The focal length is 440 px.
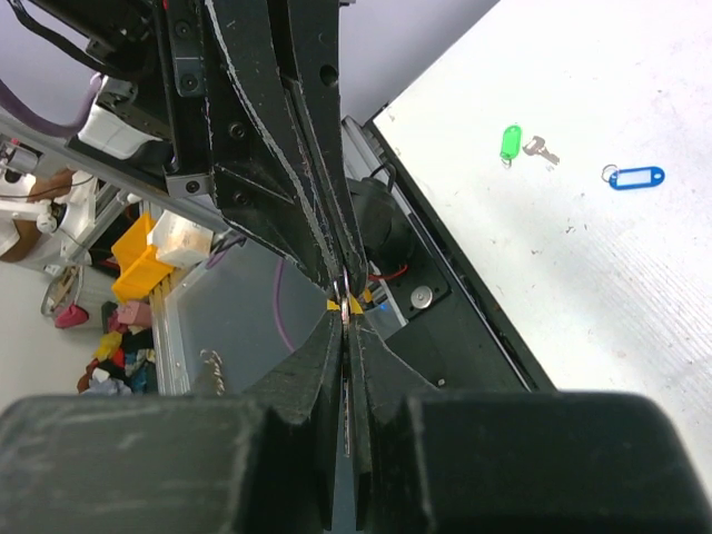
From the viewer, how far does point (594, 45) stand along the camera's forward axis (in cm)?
52.4

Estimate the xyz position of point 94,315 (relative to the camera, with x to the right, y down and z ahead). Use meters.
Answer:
(-1.490, 0.287, 2.492)

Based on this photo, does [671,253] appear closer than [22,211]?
Yes

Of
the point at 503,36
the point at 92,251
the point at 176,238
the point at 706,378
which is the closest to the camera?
the point at 706,378

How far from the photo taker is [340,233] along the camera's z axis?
151mm

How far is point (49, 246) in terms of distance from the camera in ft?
4.048

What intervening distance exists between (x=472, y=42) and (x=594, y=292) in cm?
41.9

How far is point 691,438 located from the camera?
35.7 cm

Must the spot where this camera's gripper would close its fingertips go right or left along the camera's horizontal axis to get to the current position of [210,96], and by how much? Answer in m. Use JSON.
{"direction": "left", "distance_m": 0.052}

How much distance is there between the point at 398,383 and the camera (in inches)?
3.31

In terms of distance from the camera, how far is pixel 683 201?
414 millimetres

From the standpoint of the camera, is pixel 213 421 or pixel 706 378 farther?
pixel 706 378

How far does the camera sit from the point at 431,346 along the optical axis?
1.710ft

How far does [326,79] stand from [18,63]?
0.579 m

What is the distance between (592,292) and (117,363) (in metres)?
2.439

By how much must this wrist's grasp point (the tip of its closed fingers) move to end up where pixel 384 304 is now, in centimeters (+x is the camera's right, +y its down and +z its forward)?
(4.4, 3.3, 43.6)

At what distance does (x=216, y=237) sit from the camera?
86.6 cm

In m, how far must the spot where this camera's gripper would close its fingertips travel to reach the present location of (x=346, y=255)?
0.022

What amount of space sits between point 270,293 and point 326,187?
1.942 ft

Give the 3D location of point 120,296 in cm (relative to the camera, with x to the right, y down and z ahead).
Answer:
(-51.0, 6.8, 95.2)

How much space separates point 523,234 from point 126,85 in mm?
415

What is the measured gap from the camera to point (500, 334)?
1.593 feet

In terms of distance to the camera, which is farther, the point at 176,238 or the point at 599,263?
the point at 176,238

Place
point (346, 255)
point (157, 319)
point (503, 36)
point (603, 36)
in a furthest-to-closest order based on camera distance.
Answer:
point (157, 319) > point (503, 36) > point (603, 36) > point (346, 255)

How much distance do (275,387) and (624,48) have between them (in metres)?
0.598

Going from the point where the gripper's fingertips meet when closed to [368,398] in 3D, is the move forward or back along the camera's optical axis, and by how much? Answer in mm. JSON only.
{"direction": "back", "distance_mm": 73}

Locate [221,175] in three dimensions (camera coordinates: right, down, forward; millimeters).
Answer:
(-56, -38, 184)
